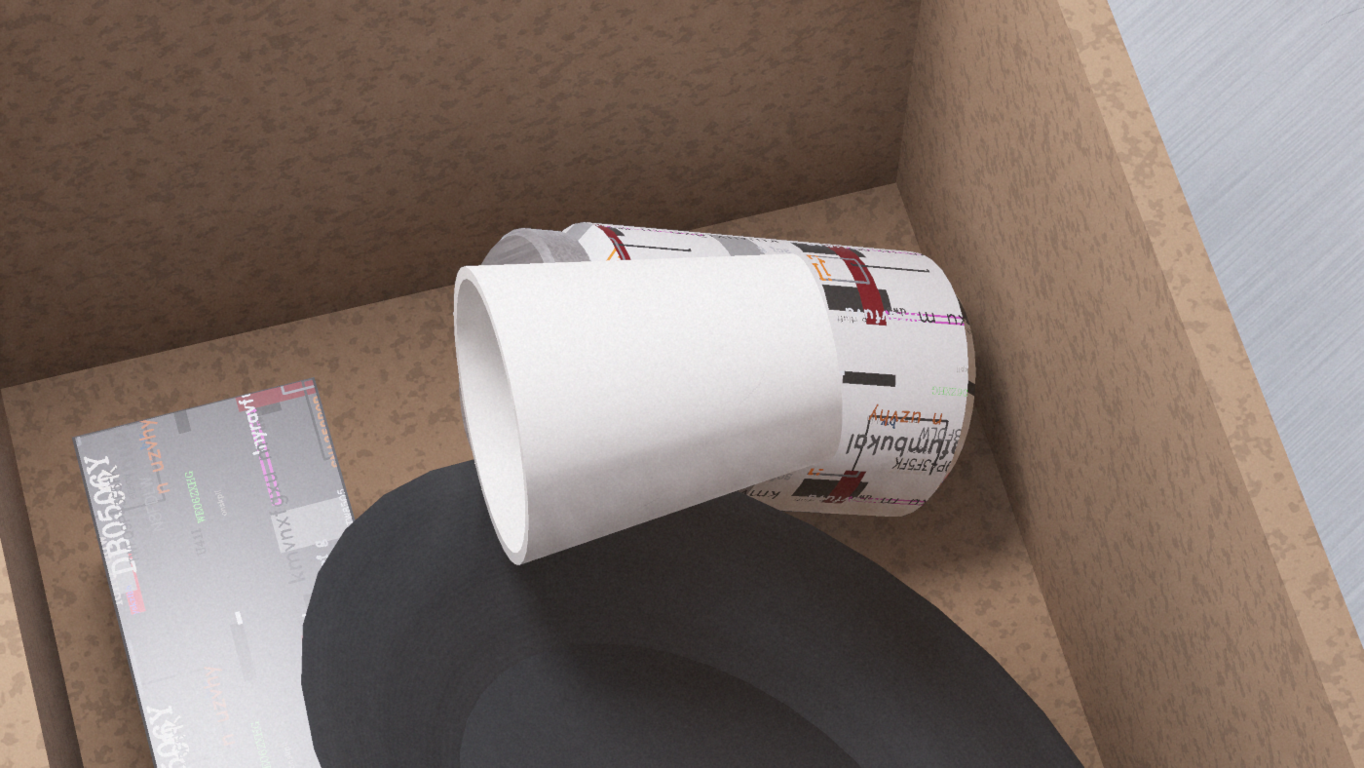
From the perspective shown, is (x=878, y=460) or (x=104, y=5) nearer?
(x=104, y=5)

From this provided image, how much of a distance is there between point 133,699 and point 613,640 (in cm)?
18.1

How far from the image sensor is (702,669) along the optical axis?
3.155 feet

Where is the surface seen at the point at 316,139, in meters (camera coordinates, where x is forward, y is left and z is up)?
(1.042, 0.101, 0.067)

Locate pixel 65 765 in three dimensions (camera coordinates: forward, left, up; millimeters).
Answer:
(924, 151, -93)

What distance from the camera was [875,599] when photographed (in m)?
0.990

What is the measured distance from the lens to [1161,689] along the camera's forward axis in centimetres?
98.1

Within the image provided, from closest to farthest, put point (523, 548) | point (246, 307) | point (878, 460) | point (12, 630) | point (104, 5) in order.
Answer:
1. point (12, 630)
2. point (523, 548)
3. point (104, 5)
4. point (878, 460)
5. point (246, 307)

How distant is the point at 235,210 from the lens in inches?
41.84

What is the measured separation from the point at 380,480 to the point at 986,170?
0.203 m

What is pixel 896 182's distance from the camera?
1.152m

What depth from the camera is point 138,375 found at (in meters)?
1.116

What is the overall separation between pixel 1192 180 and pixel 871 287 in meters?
0.159

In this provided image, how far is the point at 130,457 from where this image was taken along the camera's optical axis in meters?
1.018

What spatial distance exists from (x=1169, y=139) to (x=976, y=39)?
0.556ft

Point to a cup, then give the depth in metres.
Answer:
[638, 388], 0.889 metres

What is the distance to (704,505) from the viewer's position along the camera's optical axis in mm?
984

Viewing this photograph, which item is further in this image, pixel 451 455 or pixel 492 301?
pixel 451 455
